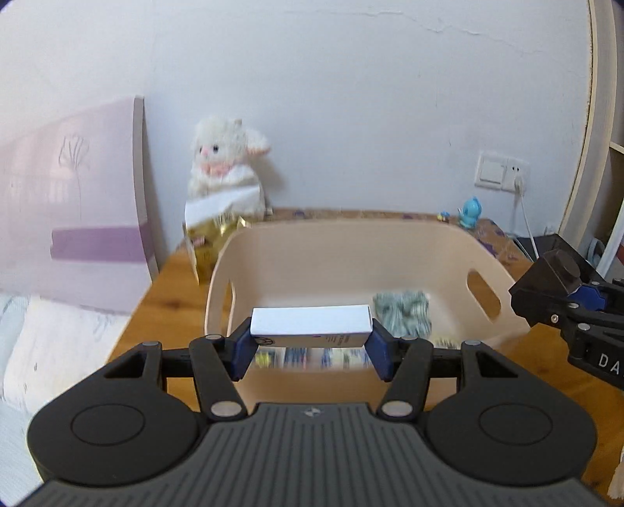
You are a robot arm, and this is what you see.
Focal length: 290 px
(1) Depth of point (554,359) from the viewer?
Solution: Approx. 29.4 centimeters
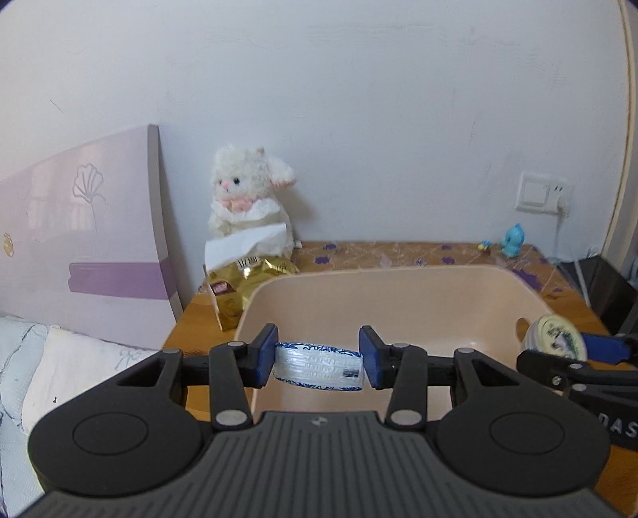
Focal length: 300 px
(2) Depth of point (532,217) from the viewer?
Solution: Approx. 57.5 centimeters
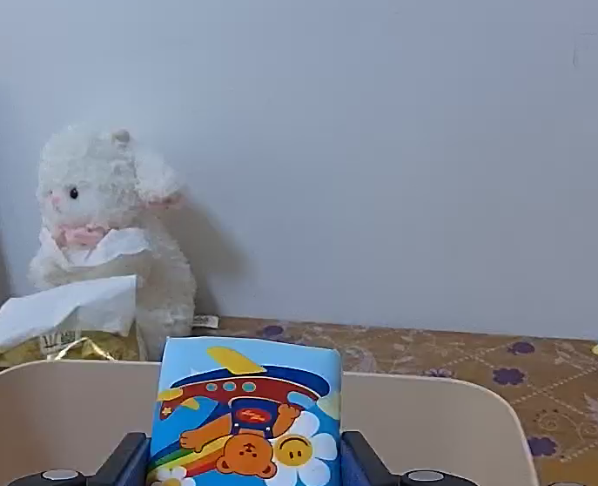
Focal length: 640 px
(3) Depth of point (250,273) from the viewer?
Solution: Approx. 68.0 centimeters
